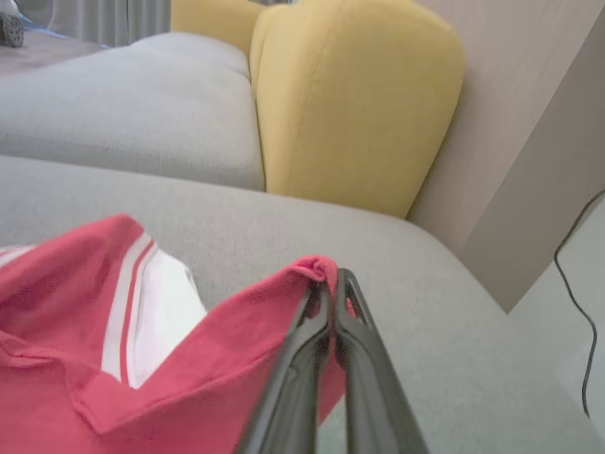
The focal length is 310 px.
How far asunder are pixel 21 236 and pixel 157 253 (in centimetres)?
11.5

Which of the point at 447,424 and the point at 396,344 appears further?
the point at 396,344

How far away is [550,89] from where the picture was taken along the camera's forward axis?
1.281 feet

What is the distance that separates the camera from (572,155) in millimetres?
433

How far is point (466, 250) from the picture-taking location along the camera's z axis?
1.737 ft

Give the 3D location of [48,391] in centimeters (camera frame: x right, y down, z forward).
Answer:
(-12.7, 8.2, 16.1)

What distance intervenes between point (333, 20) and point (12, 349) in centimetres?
54.1

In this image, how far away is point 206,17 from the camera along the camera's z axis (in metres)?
2.392

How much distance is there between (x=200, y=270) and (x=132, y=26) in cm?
380.1

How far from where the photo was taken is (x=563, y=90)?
0.382 metres

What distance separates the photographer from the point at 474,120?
0.521 metres

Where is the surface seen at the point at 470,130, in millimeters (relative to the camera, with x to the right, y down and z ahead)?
(295, -169, 528)

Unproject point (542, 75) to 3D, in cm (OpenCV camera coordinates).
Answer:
(33.4, -21.0, 40.2)

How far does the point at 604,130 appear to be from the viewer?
0.412 metres

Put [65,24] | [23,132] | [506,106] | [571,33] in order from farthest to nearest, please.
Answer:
1. [65,24]
2. [23,132]
3. [506,106]
4. [571,33]

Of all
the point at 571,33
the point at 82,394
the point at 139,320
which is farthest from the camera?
the point at 571,33

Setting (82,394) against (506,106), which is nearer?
(82,394)

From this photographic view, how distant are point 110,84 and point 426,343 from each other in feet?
2.878

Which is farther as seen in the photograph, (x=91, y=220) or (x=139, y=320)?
(x=91, y=220)

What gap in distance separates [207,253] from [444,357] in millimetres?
244

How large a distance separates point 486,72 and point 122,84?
813 millimetres

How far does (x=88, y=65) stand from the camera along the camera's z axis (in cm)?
86.8

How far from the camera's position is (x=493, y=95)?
0.484m
